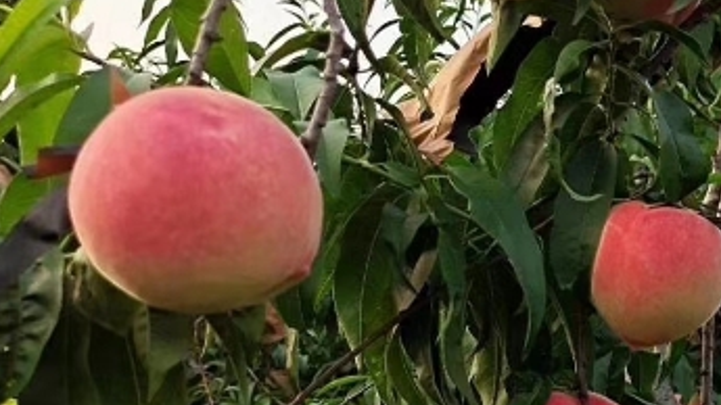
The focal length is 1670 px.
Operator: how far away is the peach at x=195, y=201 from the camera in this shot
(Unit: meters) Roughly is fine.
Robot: 0.58m
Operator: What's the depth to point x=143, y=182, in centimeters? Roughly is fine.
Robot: 58cm
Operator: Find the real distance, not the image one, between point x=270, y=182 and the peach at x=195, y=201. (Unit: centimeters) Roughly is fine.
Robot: 3cm
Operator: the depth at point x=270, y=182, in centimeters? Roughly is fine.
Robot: 60cm
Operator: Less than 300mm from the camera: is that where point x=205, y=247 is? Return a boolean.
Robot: False
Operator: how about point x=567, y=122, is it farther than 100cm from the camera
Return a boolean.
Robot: False
